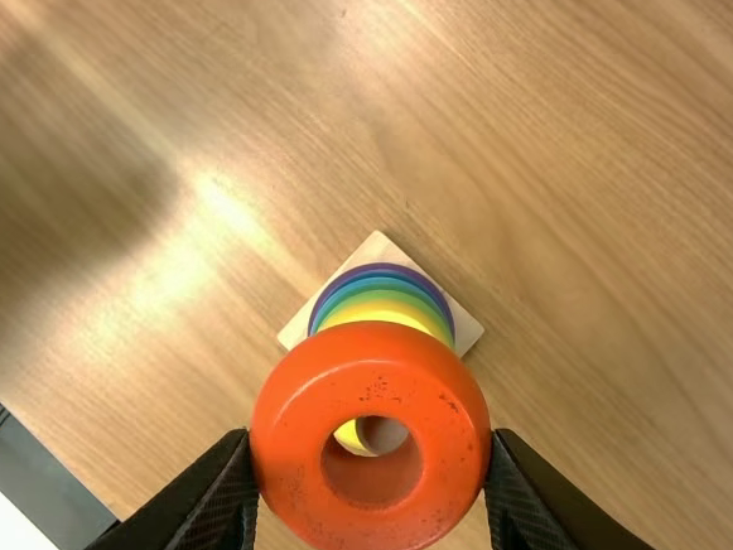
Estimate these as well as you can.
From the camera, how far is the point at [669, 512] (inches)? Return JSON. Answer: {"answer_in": 11.5}
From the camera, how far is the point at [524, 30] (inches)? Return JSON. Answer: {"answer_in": 11.5}
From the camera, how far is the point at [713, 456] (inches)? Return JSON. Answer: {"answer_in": 11.5}
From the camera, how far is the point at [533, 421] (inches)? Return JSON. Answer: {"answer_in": 11.5}
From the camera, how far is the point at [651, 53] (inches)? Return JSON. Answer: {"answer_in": 11.5}
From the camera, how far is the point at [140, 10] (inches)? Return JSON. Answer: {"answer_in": 11.5}
